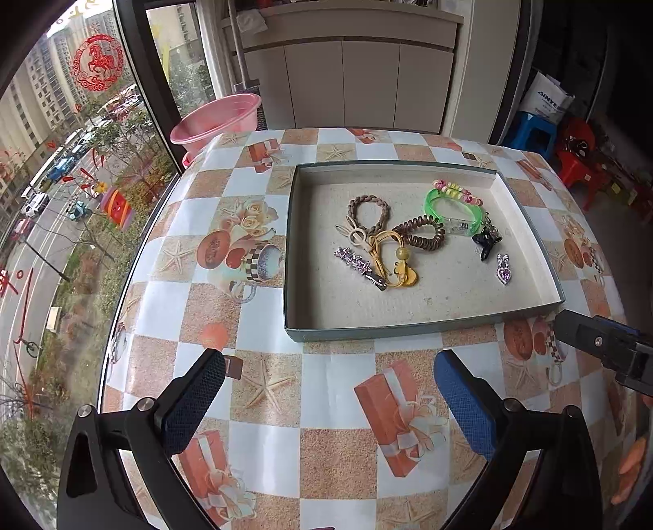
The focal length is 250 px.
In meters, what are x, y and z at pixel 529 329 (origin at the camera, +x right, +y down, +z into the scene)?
(0.216, 0.055, 0.206)

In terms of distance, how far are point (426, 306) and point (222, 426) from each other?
0.711ft

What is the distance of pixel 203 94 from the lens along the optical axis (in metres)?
1.016

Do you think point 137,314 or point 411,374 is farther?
point 137,314

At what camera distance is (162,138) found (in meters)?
0.793

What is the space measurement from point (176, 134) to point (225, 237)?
34.35 inches

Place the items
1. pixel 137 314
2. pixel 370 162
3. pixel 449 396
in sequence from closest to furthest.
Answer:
1. pixel 449 396
2. pixel 137 314
3. pixel 370 162

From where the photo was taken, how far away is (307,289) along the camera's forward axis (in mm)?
242

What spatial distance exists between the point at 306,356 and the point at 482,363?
16.5cm

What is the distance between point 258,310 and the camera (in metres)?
0.234

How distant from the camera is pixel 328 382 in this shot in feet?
0.656

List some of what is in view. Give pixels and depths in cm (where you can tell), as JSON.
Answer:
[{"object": "star hairpin", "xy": [357, 265], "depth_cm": 24.3}, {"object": "heart rhinestone clip", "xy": [503, 271], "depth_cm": 23.4}, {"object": "beaded bracelet", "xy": [457, 192]}, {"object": "brown coil tie", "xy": [420, 235]}, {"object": "pink basin", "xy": [220, 120]}, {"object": "yellow cord charm", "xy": [394, 261]}]

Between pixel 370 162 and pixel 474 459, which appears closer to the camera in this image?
pixel 474 459

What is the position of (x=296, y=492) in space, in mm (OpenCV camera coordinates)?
(-27, 176, 151)

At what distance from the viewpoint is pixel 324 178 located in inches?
12.17

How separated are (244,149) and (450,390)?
43.4 cm

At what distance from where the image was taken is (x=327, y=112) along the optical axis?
3.955 feet

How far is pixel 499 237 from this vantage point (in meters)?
0.244
